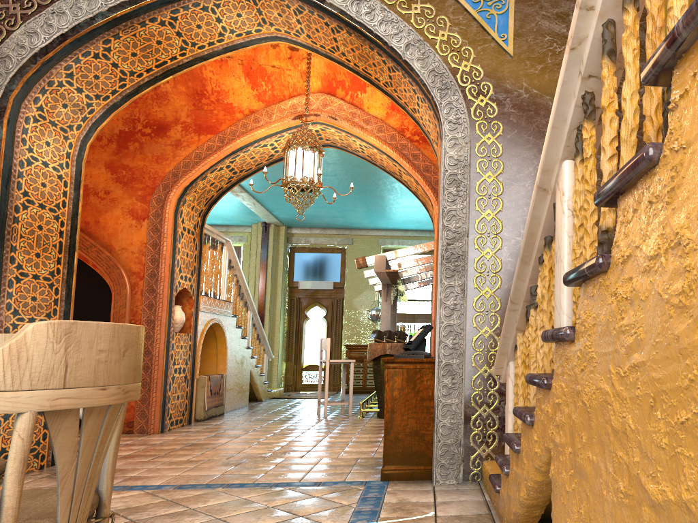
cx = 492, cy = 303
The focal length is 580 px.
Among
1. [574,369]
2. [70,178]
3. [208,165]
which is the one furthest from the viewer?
[208,165]

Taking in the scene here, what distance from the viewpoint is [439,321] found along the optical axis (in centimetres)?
491

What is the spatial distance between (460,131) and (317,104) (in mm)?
3952

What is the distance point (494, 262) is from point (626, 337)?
3.65 meters

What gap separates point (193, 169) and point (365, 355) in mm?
7906

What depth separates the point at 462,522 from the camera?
3733mm

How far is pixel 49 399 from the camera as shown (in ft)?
4.45

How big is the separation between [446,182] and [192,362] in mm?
5864

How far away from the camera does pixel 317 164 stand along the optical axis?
720 cm

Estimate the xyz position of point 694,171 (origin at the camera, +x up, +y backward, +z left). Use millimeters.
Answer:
(258, -1134, -398)

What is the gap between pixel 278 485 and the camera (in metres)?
4.76

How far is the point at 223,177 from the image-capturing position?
864 cm

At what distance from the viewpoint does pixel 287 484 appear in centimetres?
479

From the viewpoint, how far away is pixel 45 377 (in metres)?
1.35

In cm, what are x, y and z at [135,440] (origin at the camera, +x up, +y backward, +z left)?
(-169, -713, 432)

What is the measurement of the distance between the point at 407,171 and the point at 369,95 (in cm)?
117

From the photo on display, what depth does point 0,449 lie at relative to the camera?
483 centimetres

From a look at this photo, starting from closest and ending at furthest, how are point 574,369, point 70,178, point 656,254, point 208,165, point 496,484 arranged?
point 656,254, point 574,369, point 496,484, point 70,178, point 208,165

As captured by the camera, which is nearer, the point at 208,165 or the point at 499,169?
the point at 499,169

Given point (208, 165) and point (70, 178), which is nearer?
point (70, 178)

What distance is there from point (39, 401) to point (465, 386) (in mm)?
3772

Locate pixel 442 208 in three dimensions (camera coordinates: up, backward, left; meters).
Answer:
(0.81, -4.99, 0.41)
